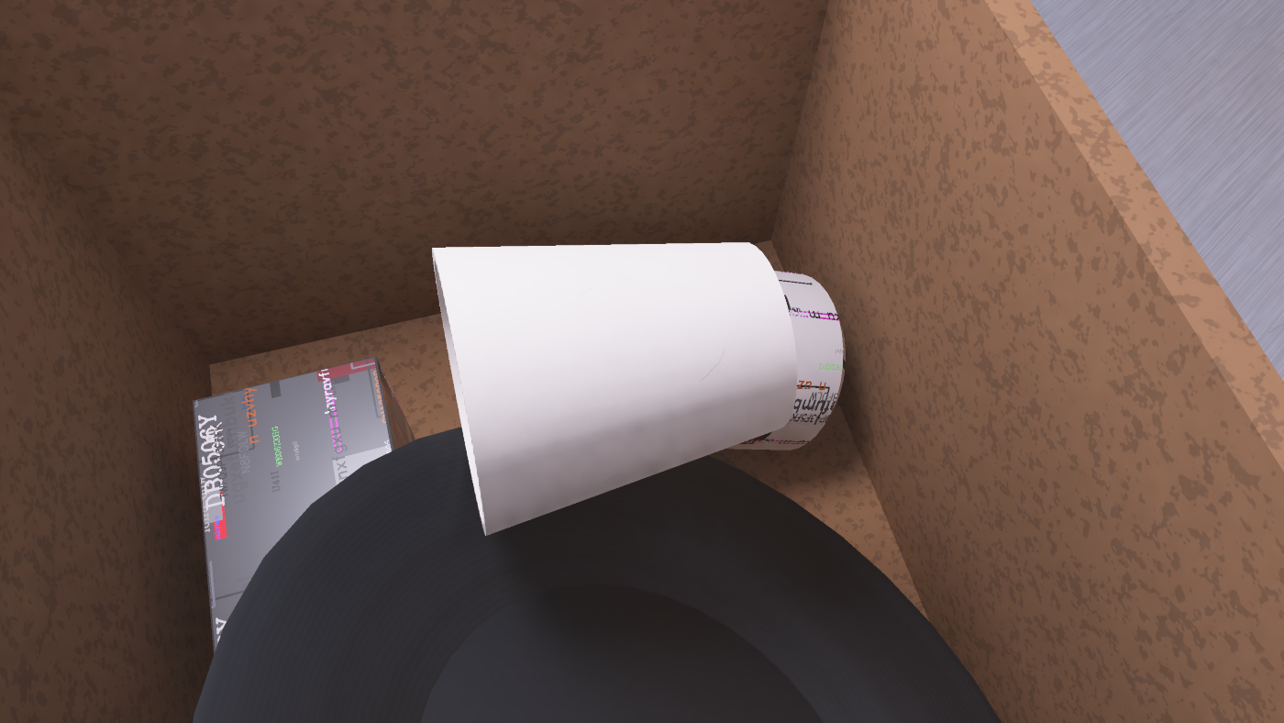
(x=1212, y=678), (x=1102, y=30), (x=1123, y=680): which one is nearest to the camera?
(x=1212, y=678)

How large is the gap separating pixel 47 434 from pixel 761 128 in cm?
28.2

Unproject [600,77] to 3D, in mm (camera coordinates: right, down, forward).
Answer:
(-15, -105, 348)

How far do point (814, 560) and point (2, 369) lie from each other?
0.245 metres

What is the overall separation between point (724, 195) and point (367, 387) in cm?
18.4

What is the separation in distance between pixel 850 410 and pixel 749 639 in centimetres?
15.8

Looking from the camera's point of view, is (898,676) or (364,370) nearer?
(898,676)

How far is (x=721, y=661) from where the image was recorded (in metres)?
0.280

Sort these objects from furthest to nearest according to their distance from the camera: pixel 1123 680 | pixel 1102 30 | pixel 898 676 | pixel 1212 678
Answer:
pixel 1102 30
pixel 898 676
pixel 1123 680
pixel 1212 678

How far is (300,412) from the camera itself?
34.4 cm

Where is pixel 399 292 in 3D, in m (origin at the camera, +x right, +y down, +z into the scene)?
(-0.110, -0.032, 0.429)

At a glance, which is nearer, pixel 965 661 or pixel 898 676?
pixel 898 676

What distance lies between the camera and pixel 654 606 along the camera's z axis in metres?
0.284

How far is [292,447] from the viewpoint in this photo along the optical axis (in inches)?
13.29

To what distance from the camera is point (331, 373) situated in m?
0.352

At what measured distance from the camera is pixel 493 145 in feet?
1.192

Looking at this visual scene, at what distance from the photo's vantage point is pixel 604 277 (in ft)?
0.732

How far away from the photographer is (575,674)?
253 mm

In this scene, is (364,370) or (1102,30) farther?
(1102,30)

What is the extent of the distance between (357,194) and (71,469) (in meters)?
0.142

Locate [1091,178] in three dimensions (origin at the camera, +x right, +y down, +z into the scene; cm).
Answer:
(10.7, -4.4, 22.5)

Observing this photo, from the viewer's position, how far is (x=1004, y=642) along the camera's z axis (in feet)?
1.072

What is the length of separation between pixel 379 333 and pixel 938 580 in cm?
27.2
